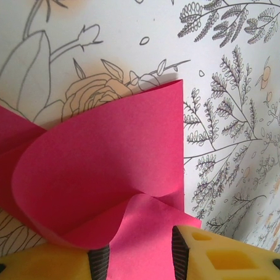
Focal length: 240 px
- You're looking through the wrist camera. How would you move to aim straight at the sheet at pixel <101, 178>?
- Move the gripper 1.3cm to the left and 2.7cm up.
